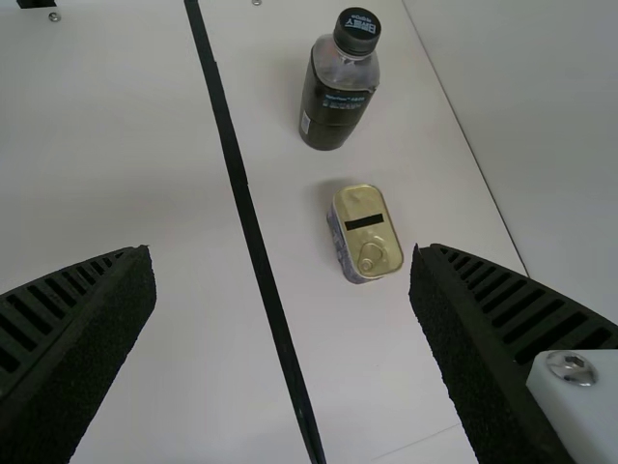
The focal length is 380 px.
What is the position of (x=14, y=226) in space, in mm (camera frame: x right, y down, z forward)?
(-301, -5, 382)

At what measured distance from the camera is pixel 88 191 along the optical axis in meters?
0.406

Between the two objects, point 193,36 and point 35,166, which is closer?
point 35,166

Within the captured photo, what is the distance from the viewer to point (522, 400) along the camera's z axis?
0.061 meters

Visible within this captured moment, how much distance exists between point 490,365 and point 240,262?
35.7 cm

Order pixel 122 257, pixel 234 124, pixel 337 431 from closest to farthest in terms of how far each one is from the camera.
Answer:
pixel 122 257, pixel 337 431, pixel 234 124

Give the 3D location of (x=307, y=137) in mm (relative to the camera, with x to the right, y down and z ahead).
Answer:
(-3, -111, 452)

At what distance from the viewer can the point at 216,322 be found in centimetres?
38.5

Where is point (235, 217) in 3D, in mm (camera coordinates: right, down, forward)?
(-83, -16, 423)

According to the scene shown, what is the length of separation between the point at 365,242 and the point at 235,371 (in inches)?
7.22

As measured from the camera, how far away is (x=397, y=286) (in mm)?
429

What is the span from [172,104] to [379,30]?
10.26 inches

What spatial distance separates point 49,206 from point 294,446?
13.74 inches

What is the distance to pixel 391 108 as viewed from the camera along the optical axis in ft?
1.666

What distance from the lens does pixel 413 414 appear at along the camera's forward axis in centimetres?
38.9

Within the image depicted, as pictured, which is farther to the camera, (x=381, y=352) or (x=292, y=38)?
(x=292, y=38)

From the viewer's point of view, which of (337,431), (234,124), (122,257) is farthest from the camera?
(234,124)

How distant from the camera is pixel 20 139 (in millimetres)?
412

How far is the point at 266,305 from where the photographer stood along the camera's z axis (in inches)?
15.69

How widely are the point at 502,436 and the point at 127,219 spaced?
1.349 ft

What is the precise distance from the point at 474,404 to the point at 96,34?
569 millimetres

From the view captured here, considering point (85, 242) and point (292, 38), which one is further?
point (292, 38)

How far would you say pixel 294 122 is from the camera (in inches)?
18.73
